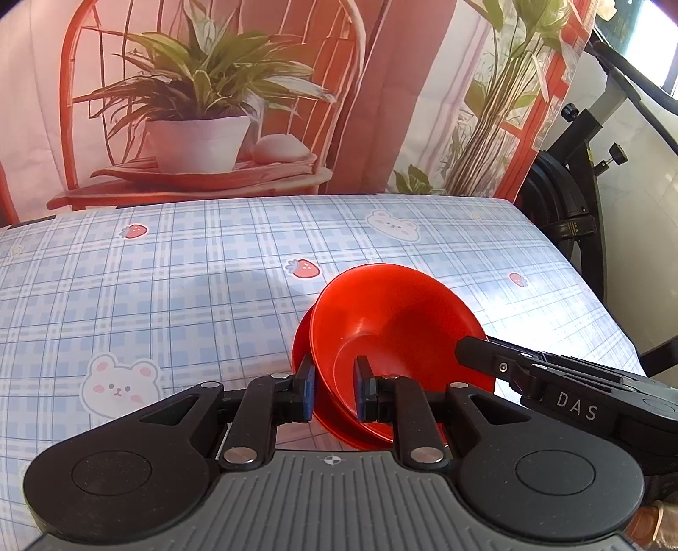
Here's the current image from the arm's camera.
### From where this photo was taken, how far away is the checked tablecloth at (169, 296), in m? Format: JSON
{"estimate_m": 0.223}

### Depth-wise, which is further back, the red bowl at (403, 313) or the black exercise bike at (584, 190)? Format: JSON
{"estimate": "black exercise bike"}

### I want to know how far the spot at (468, 88) is from the camera. [m] Format: JSON
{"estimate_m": 0.402}

### Tell me how far it is between the red bowl at (403, 313) and the checked tablecloth at (169, 296). [m] Format: JSON
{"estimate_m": 0.173}

### Length of the straight line joining the black exercise bike at (584, 190) and the printed backdrop at (211, 106), in m? Format: JSON
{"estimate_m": 0.758}

### What's the depth to the spot at (357, 51), in m? Format: JSON
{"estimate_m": 0.318}

